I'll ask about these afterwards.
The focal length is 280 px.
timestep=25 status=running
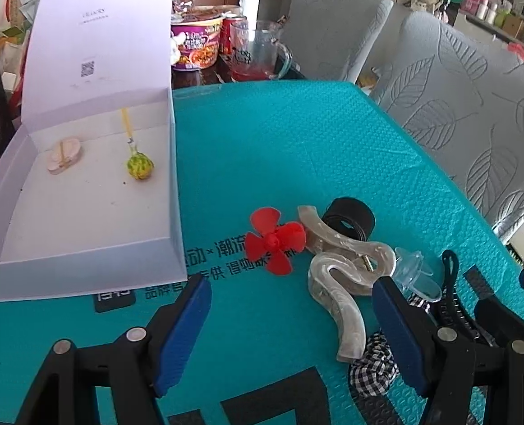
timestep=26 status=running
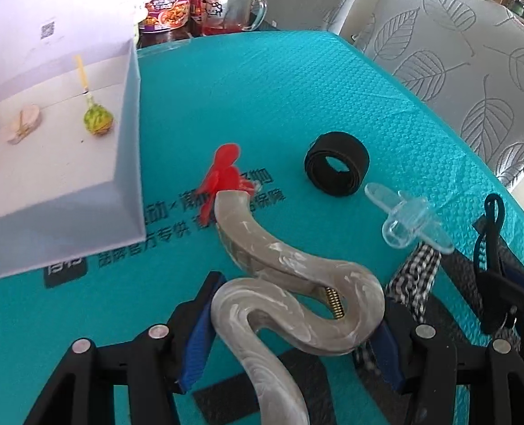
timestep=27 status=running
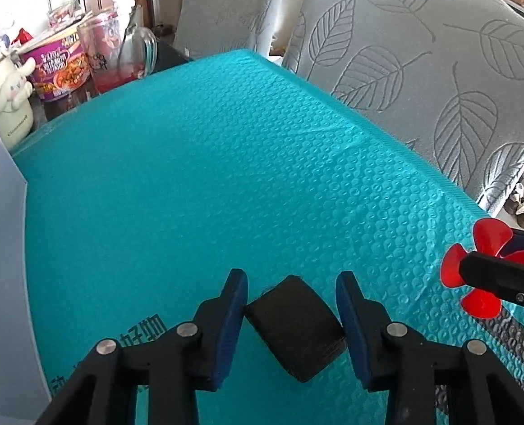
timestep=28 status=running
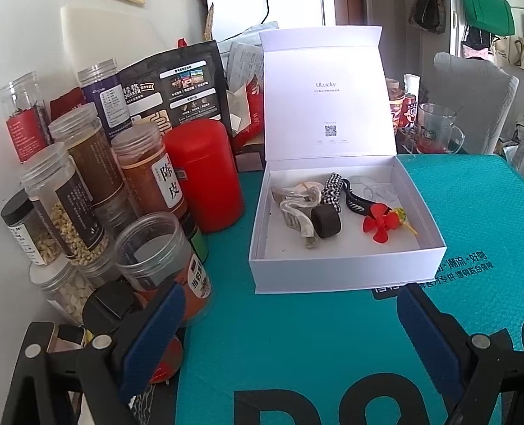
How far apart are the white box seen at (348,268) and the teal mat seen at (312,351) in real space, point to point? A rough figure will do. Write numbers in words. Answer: nine centimetres
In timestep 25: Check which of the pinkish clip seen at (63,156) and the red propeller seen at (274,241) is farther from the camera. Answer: the pinkish clip
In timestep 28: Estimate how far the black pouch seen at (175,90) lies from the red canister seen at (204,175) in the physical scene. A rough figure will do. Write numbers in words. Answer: seventeen centimetres
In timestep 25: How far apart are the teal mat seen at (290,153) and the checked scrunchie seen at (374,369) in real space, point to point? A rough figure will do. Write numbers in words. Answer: twenty-four centimetres
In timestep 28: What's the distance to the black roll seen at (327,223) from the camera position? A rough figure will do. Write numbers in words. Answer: thirty-five centimetres
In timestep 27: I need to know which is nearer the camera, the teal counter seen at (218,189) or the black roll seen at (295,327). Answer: the black roll
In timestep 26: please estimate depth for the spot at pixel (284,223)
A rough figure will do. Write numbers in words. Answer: eighteen centimetres
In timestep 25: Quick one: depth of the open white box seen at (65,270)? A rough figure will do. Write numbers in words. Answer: sixteen centimetres
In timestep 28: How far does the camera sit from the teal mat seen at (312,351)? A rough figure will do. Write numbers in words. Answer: twenty-five centimetres
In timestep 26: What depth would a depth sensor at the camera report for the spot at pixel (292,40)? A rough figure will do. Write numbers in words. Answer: thirty-four centimetres
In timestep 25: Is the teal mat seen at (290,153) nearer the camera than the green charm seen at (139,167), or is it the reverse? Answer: the green charm
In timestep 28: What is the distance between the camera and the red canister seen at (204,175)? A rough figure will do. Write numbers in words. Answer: thirty-six centimetres
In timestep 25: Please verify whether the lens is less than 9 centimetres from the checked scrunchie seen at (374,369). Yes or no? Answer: no
